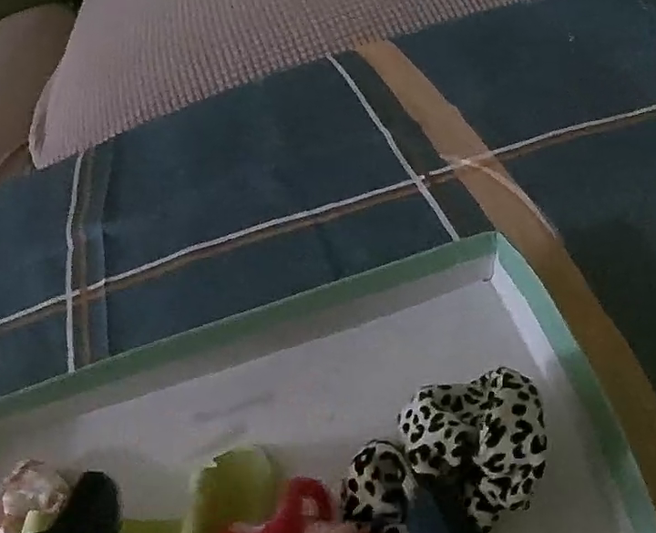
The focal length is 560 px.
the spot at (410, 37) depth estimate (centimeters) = 39.3
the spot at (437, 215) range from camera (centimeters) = 27.7
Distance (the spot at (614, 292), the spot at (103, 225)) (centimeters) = 28.4
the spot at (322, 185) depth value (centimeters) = 30.6
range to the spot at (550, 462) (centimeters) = 19.2
